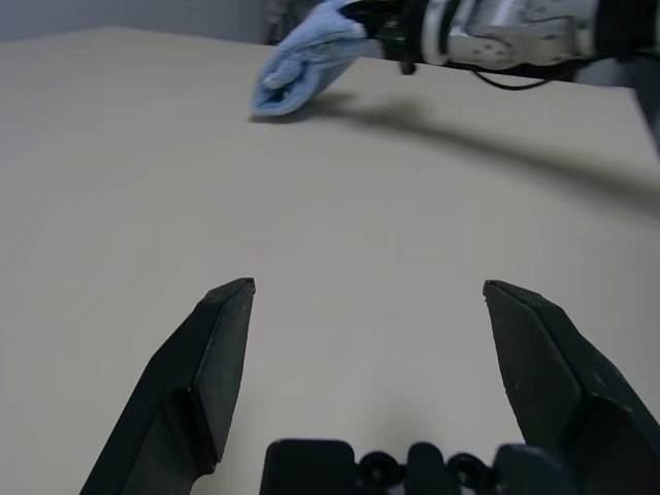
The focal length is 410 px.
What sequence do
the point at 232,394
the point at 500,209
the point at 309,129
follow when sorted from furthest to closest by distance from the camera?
the point at 309,129 → the point at 500,209 → the point at 232,394

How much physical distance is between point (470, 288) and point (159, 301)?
20.3 centimetres

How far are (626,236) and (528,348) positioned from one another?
12.13 inches

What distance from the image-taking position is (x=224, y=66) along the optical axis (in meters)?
0.706

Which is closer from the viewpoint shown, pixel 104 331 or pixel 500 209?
pixel 104 331

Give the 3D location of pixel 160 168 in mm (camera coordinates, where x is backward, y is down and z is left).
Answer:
(-398, -81, 166)

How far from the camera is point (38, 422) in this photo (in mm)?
192

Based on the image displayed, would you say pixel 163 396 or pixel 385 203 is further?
pixel 385 203

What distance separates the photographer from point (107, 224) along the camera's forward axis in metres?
0.322

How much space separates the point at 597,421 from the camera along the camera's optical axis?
0.072 m

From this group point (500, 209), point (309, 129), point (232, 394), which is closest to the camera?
point (232, 394)

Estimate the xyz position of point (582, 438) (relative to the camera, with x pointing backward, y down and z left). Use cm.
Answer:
(-7.5, 3.5, -4.7)

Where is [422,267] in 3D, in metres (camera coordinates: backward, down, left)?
(-0.289, 0.012, -0.066)

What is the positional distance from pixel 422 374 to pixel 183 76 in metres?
0.623

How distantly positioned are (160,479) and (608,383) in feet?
0.267

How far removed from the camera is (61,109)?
20.71 inches

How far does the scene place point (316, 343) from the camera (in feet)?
0.764

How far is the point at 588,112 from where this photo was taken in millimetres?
559

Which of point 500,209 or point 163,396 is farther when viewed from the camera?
point 500,209

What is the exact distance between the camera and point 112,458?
6.2 cm

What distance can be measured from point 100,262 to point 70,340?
0.234 feet

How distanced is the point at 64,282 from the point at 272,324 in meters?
0.146

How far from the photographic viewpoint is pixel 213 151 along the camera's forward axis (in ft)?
1.419
